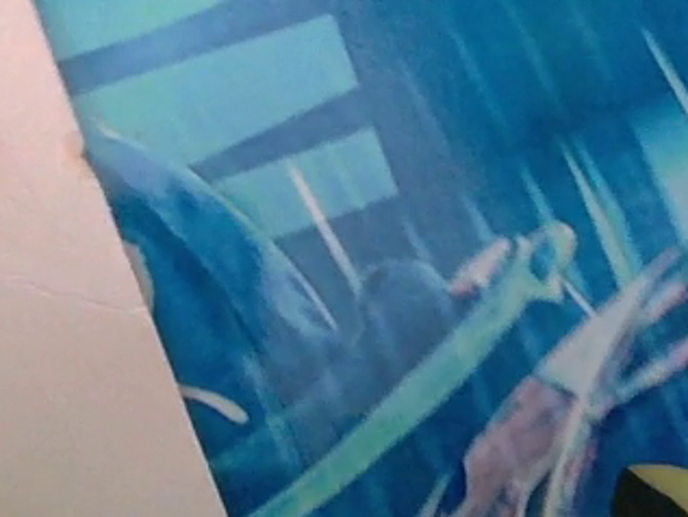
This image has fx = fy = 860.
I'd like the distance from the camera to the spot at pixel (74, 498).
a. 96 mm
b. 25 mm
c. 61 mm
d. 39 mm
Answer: a
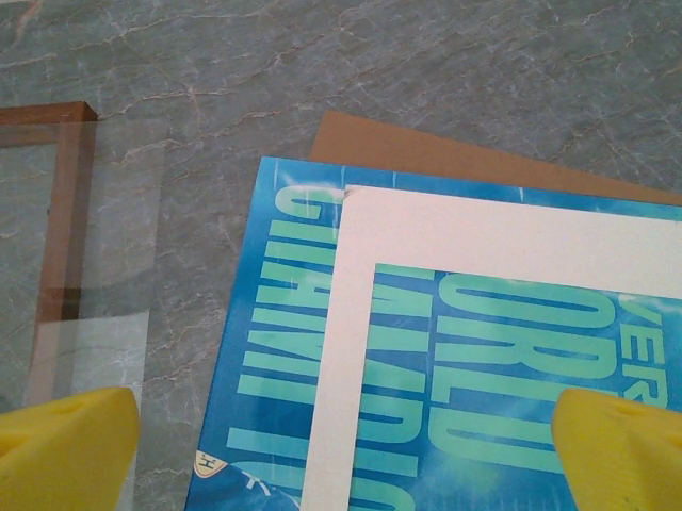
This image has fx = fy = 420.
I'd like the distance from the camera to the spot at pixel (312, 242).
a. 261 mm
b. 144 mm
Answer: a
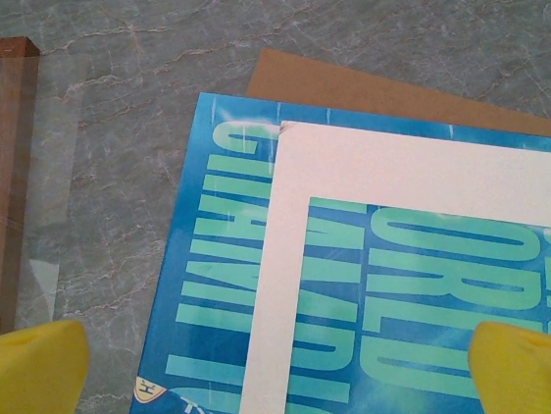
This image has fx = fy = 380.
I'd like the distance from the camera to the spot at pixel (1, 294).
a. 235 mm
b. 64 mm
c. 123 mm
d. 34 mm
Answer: a
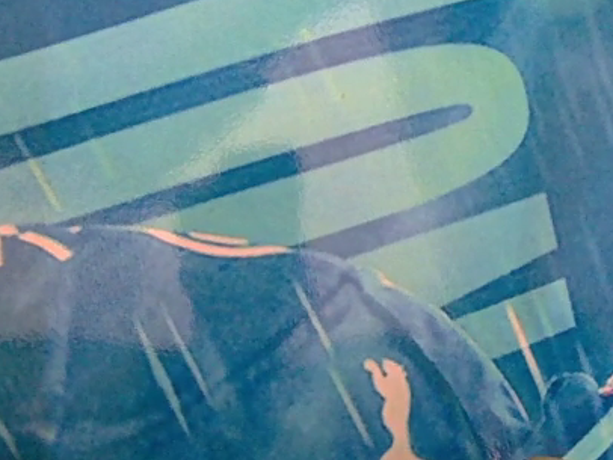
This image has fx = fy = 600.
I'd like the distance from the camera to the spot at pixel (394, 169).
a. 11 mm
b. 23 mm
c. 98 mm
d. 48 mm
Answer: c
